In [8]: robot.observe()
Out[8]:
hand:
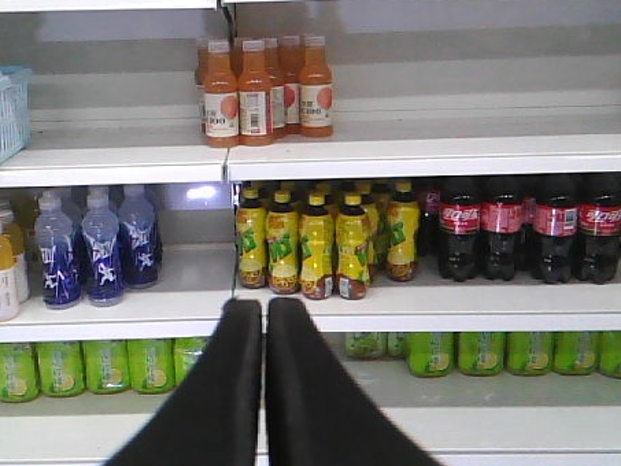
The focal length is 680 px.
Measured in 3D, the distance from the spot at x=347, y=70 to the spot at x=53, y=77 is 0.64 m.
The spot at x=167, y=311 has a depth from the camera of 1.28 m.
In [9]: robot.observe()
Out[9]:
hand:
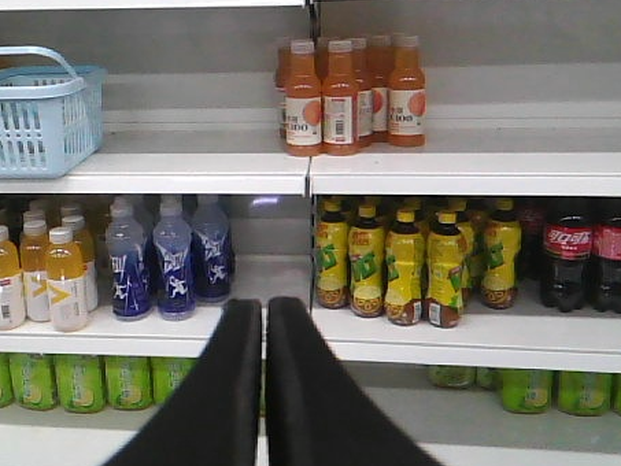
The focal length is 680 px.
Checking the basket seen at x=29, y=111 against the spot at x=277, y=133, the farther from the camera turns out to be the spot at x=277, y=133.
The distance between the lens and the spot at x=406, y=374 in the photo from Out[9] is 1.52 m.
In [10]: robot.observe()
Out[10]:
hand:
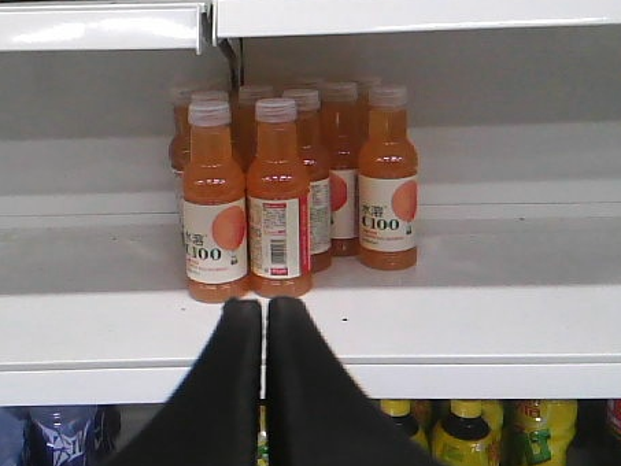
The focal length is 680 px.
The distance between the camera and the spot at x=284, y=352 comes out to 0.10 m.
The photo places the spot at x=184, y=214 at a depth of 0.66 m.
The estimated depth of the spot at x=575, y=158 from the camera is 0.88 m.
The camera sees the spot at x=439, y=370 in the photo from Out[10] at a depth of 0.58 m.
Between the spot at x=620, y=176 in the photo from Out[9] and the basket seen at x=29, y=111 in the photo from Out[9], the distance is 0.90 m.
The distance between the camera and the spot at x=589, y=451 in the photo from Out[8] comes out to 1.32 m.
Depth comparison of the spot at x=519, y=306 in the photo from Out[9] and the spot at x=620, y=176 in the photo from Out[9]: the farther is the spot at x=519, y=306 in the photo from Out[9].
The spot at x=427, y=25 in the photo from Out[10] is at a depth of 0.47 m.
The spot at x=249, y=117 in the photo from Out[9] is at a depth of 1.39 m.
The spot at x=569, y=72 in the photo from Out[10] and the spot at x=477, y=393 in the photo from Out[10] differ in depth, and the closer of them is the spot at x=477, y=393 in the photo from Out[10].
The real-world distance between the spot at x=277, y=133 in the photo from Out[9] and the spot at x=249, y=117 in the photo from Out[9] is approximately 0.09 m.
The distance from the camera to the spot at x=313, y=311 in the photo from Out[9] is 1.27 m.
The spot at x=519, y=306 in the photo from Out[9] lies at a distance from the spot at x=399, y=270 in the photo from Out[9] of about 0.26 m.
